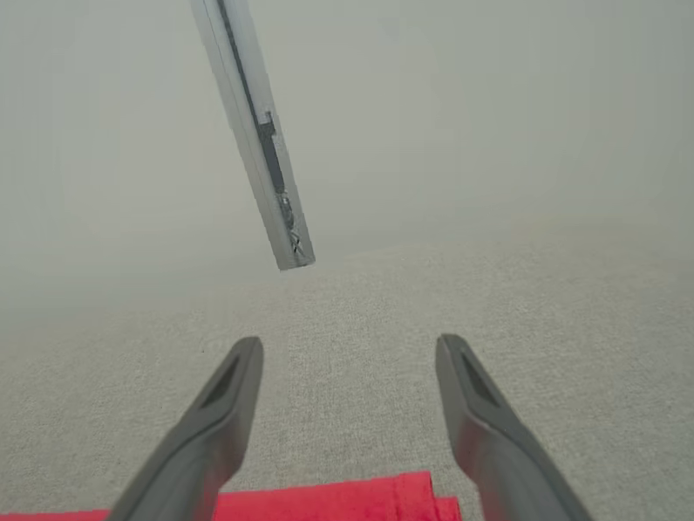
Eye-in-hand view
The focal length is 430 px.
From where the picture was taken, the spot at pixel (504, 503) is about 67 mm away.
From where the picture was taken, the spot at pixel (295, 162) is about 732 mm away.
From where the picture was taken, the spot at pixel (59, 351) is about 401 mm away.
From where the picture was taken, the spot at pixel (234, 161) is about 716 mm away.
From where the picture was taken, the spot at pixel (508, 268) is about 380 mm away.
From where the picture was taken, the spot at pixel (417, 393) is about 254 mm away.
